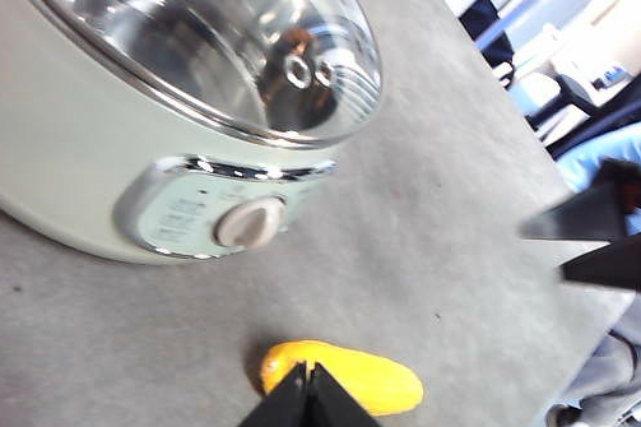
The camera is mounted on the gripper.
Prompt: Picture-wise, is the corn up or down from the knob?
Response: down

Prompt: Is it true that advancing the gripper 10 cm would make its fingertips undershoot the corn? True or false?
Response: true

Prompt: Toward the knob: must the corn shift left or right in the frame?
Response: left

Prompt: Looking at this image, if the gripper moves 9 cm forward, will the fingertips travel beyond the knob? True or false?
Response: false

